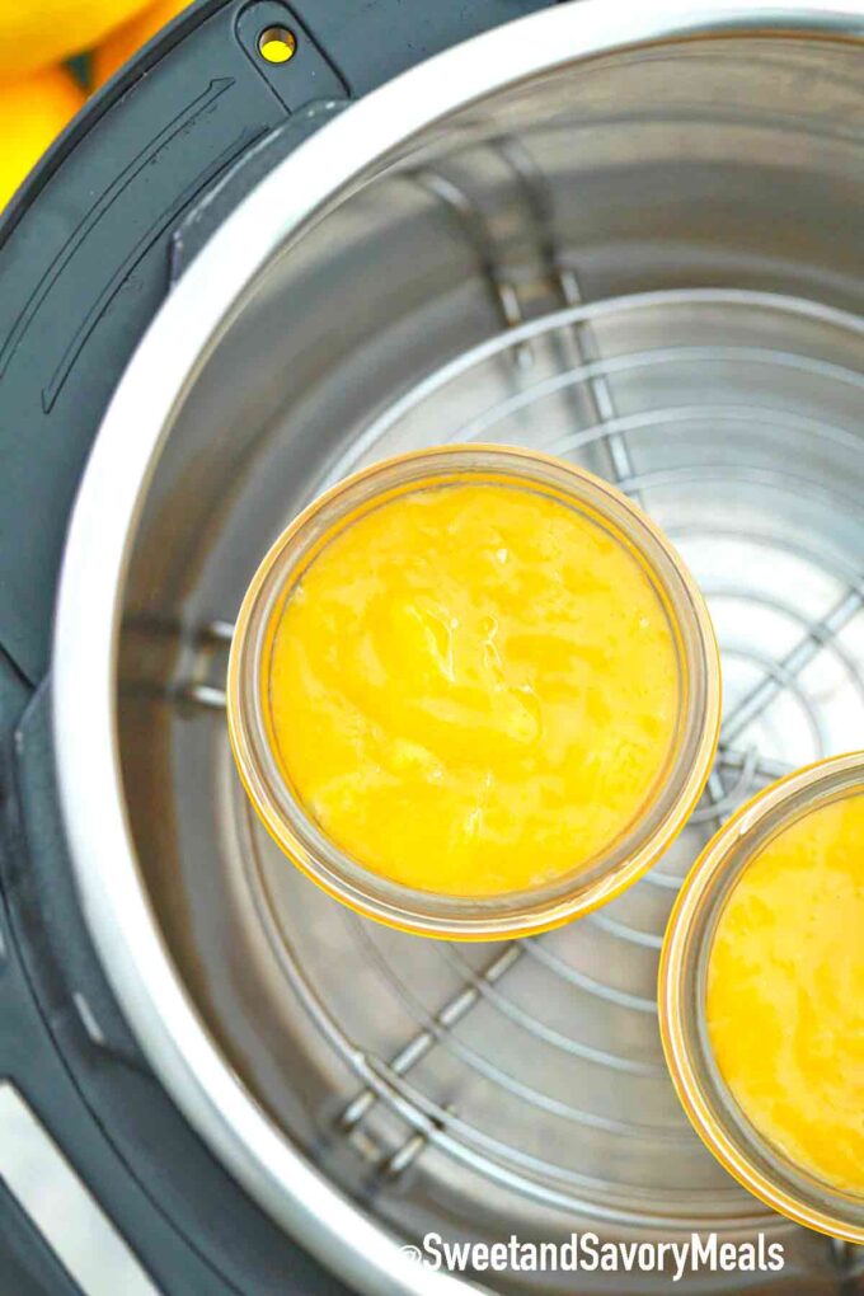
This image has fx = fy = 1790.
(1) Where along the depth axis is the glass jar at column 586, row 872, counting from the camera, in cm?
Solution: 30.2 cm
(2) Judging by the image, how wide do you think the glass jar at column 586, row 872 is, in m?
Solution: 0.084 m
